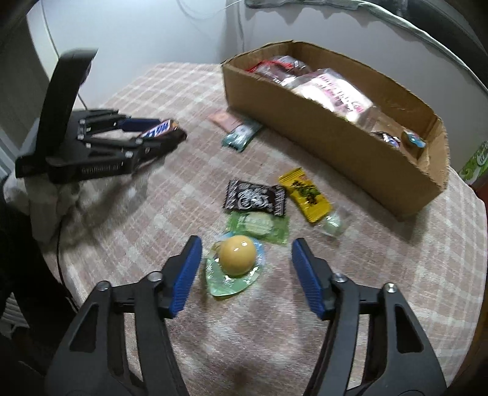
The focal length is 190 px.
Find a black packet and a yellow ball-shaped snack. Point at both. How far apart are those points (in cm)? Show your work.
Black packet: at (256, 198), depth ~ 15.1 cm
Yellow ball-shaped snack: at (238, 251), depth ~ 12.1 cm
Gap in the image plane ~ 3.7 cm
Depth gap = 15.1 - 12.1 = 3.0 cm
Straight-line distance = sqrt(gap in the image plane**2 + depth gap**2) = sqrt(3.7**2 + 3.0**2) = 4.8 cm
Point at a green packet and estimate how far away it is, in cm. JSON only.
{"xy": [259, 227], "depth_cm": 14.4}
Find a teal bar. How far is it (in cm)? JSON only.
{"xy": [242, 135], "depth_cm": 19.3}
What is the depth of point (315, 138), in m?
0.158
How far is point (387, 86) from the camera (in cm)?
17.7
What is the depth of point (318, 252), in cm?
13.3
